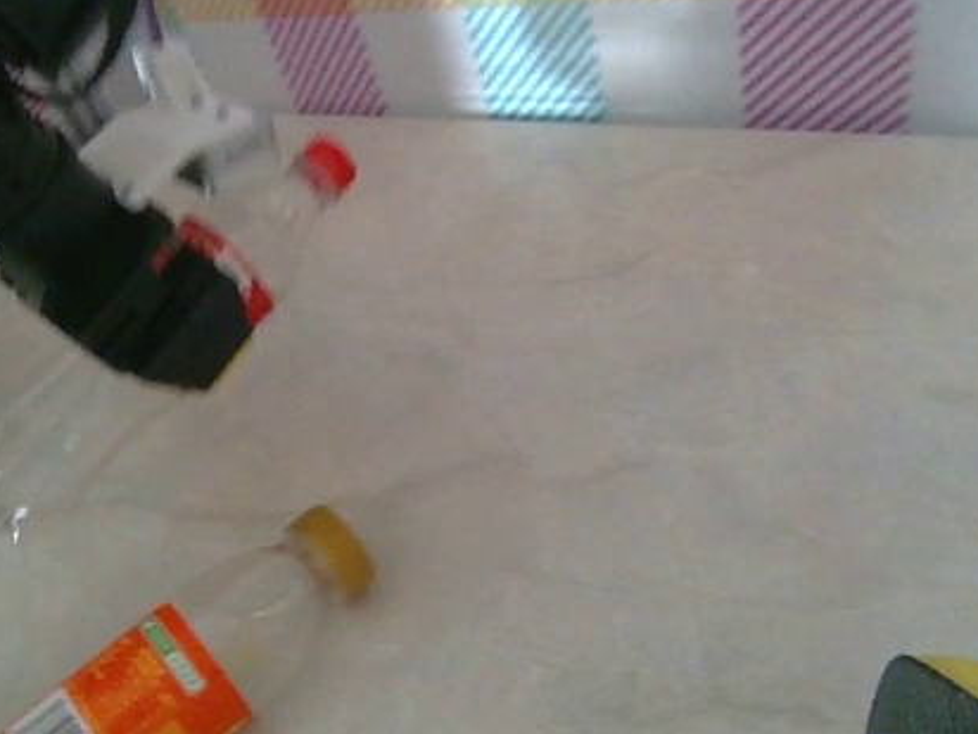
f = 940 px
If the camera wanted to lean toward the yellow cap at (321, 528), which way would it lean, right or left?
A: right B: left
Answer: B
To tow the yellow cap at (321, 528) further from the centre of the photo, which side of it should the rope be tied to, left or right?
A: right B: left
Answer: B
